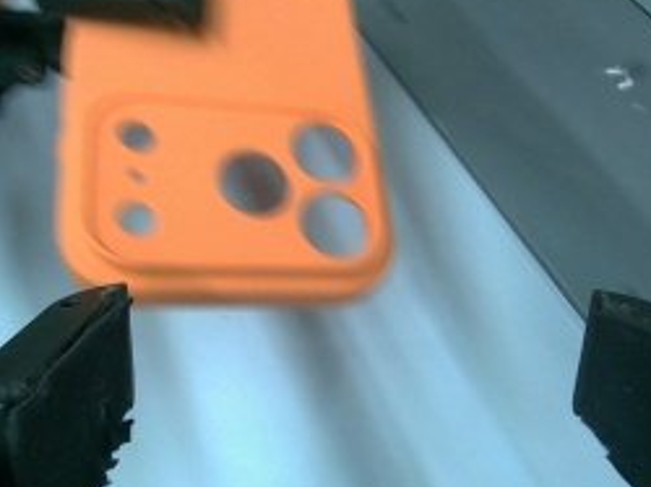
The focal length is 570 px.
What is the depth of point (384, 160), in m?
0.220
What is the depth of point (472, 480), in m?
0.170
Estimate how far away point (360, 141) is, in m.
0.144
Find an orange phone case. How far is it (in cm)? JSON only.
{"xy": [225, 207], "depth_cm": 13.2}
